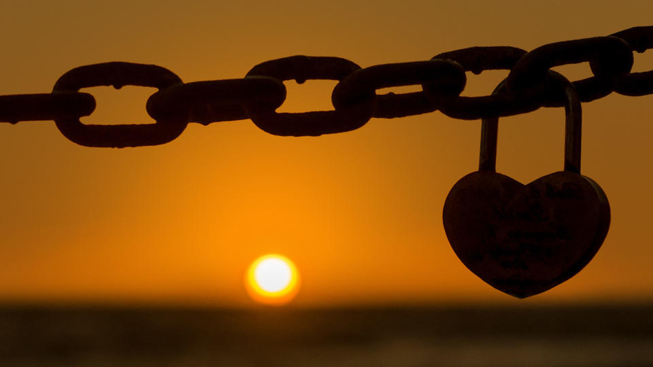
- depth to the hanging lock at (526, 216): 0.453 m.
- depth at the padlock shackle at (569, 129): 0.452 m.
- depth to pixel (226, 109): 0.441 m.
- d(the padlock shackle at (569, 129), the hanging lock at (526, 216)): 0.029 m.
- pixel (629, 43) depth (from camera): 0.440 m.
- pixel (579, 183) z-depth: 0.443 m.
